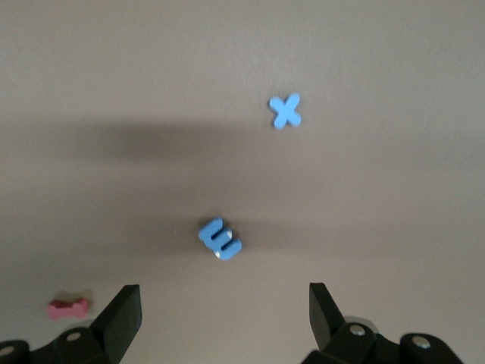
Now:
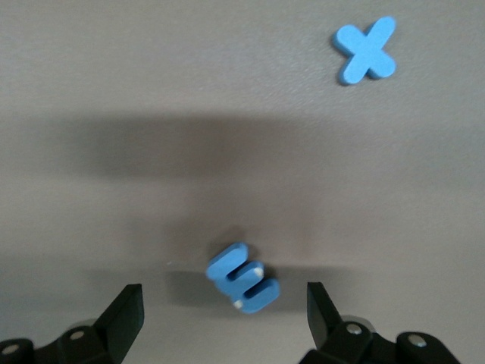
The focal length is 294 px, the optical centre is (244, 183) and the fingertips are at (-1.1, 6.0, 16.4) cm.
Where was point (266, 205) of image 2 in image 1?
[233, 194]
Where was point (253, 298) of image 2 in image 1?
[226, 250]
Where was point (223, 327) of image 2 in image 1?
[208, 269]
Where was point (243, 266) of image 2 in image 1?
[220, 232]
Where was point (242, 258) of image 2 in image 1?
[220, 226]
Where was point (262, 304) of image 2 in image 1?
[232, 253]
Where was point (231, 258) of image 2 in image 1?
[213, 226]
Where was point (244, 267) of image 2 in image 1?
[221, 232]
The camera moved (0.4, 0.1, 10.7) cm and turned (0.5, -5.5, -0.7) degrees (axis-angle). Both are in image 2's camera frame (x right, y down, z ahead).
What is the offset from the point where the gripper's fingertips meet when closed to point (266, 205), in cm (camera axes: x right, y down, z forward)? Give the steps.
Match in image 1: (233, 194)
Lens distortion: small
Without the rotation = (233, 194) rotated by (-0.5, 5.5, 0.7) degrees = (261, 197)
Parallax in y = 197 - 205 = -8 px, too small to triangulate
Depth by eye ≈ 14.9 cm
Right of the camera = (x - centre x) * depth / focal length = (266 - 244) * 14.9 / 294 = 1.1 cm
Down from the camera = (y - centre y) * depth / focal length = (205 - 183) * 14.9 / 294 = 1.1 cm
From the fingertips = (right, down, depth) - fingertips = (1.1, 1.1, 14.9) - (-1.1, 6.0, 16.4) = (2.2, -4.9, -1.5) cm
Between the fingers? no
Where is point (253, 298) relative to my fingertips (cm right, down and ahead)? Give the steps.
Match in image 1: (226, 250)
Lens distortion: small
Without the rotation = (226, 250) rotated by (-0.5, 5.5, 0.7) degrees = (253, 253)
Parallax in y = 253 - 298 = -45 px
Pixels from centre = 253 - 183 = 70 px
Depth = (focal length * move down - pixels from centre * move ahead) / parallax = (294 * 0.1 - 70 * 10.7) / (-45) = (29.4 - 749) / (-45) = -719.6 / (-45) = 16.0 cm
Right of the camera = (x - centre x) * depth / focal length = (253 - 244) * 16.0 / 294 = 0.5 cm
Down from the camera = (y - centre y) * depth / focal length = (298 - 183) * 16.0 / 294 = 6.3 cm
From the fingertips = (right, down, depth) - fingertips = (0.5, 6.3, 16.0) - (-1.1, 6.0, 16.4) = (1.6, 0.3, -0.4) cm
Between the fingers? yes
